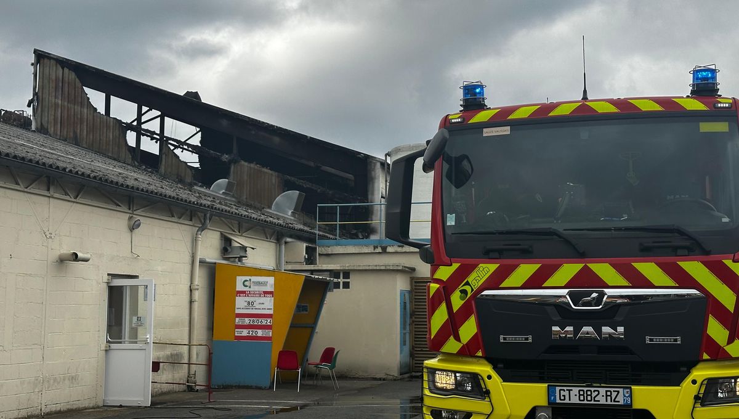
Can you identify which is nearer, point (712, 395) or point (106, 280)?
point (712, 395)

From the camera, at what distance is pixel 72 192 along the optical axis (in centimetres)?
1334

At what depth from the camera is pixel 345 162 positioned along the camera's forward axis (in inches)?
1206

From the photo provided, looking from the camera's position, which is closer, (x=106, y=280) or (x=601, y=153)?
(x=601, y=153)

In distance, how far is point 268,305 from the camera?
16.6m

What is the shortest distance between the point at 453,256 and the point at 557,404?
1.28 meters

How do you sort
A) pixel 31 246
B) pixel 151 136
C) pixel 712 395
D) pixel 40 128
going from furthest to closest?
pixel 151 136, pixel 40 128, pixel 31 246, pixel 712 395

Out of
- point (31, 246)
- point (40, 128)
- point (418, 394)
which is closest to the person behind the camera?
point (31, 246)

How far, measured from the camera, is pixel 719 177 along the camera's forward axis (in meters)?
5.89

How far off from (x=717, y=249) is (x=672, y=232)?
31cm

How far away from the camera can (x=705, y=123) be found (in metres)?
6.05

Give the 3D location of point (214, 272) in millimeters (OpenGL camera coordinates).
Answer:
(-3282, -1324, -17562)

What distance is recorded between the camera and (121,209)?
14.6 metres

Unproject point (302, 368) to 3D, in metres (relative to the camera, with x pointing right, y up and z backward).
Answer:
(-1.57, -3.75, -19.52)

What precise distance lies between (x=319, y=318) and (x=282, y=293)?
124 inches

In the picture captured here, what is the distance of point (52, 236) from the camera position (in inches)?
505

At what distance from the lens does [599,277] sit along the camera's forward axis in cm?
569

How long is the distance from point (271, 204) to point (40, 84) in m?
9.52

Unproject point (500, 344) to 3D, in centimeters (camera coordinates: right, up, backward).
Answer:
(93, -95, -588)

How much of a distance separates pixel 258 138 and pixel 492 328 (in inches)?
1005

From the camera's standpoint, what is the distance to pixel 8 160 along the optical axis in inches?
454

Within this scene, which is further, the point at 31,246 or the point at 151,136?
the point at 151,136

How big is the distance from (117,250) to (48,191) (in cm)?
199
